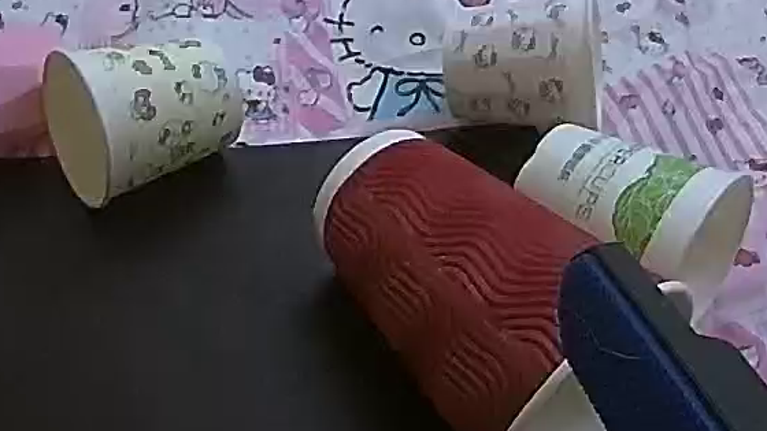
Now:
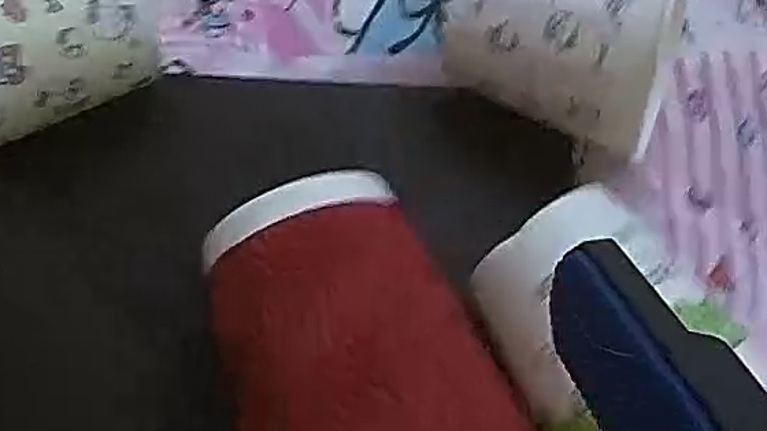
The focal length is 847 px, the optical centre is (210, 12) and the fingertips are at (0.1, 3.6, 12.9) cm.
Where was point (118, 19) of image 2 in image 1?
[214, 78]
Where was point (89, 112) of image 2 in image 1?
[191, 164]
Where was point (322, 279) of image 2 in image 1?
[420, 176]
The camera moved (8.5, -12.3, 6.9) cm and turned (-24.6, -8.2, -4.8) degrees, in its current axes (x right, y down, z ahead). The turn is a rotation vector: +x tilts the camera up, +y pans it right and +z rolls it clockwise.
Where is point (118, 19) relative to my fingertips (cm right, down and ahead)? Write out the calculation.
Same point in image 1: (214, 78)
Lens distortion: small
With the camera's turn undone = (214, 78) rotated by (24.6, 8.2, 4.8) degrees = (352, -295)
Shift in y = -295 − 19 = -314 px
Pixels from centre = -295 − 12 = -307 px
Depth = (focal length × move down − pixels from centre × move ahead) ÷ shift = (847 × (-12.3) − (-307) × 6.9) ÷ (-314) = (-10418.1 − (-2118.3)) ÷ (-314) = -8299.8 ÷ (-314) = 26.4 cm
Right of the camera = (x − centre x) × depth ÷ focal length = (118 − 210) × 26.4 ÷ 847 = -2.9 cm
Down from the camera = (y − centre y) × depth ÷ focal length = (19 − 12) × 26.4 ÷ 847 = 0.2 cm
Offset = (right, down, depth) − fingertips = (-2.9, 0.2, 26.4) − (0.1, 3.6, 12.9) = (-3.0, -3.4, 13.5) cm
Between the fingers? no
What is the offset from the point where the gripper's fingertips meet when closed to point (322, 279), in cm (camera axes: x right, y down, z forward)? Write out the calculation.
Same point in image 1: (420, 176)
Lens distortion: small
With the camera's turn undone = (420, 176) rotated by (24.6, 8.2, 4.8) degrees = (558, -171)
Shift in y = -171 − 279 = -450 px
Pixels from centre = -171 − 12 = -183 px
Depth = (focal length × move down − pixels from centre × move ahead) ÷ shift = (847 × (-12.3) − (-183) × 6.9) ÷ (-450) = (-10418.1 − (-1262.7)) ÷ (-450) = -9155.4 ÷ (-450) = 20.3 cm
Right of the camera ≈ 2.8 cm
Down from the camera ≈ 6.7 cm
Offset = (right, down, depth) − fingertips = (2.8, 6.7, 20.3) − (0.1, 3.6, 12.9) = (2.7, 3.1, 7.4) cm
Between the fingers? no
